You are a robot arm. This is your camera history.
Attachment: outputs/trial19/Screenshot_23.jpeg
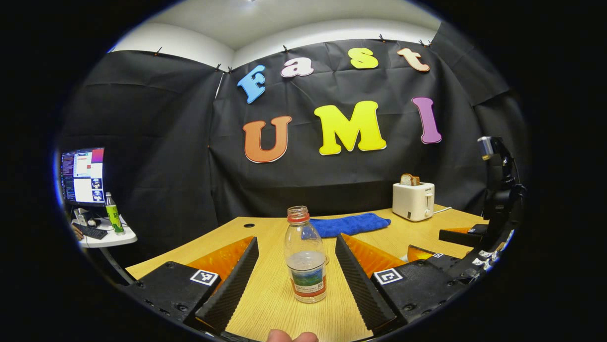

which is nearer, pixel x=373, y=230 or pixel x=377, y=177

pixel x=373, y=230

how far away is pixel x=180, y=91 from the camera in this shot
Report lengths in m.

0.684

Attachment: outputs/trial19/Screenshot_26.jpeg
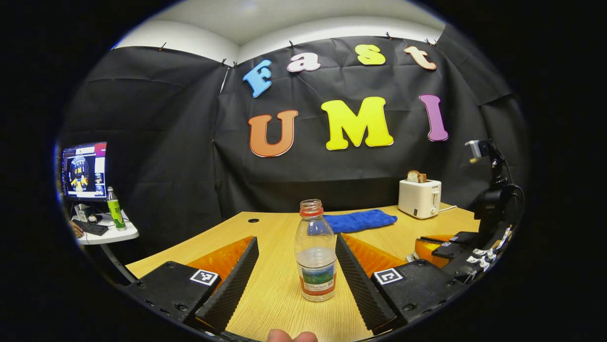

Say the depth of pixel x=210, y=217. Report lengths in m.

0.764

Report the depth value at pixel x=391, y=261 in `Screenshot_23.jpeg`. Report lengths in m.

0.083

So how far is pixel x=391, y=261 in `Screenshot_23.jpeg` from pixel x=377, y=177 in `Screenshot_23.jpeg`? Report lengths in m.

0.673

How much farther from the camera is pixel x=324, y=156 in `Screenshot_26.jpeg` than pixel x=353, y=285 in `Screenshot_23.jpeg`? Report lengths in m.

0.656

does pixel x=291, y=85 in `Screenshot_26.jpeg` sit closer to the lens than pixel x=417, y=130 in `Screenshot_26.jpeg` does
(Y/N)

N

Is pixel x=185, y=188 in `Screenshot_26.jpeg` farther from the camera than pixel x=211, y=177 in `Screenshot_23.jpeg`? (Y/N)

N

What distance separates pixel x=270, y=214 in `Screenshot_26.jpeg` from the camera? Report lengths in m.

0.726

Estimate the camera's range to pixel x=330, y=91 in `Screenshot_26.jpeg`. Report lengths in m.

0.748

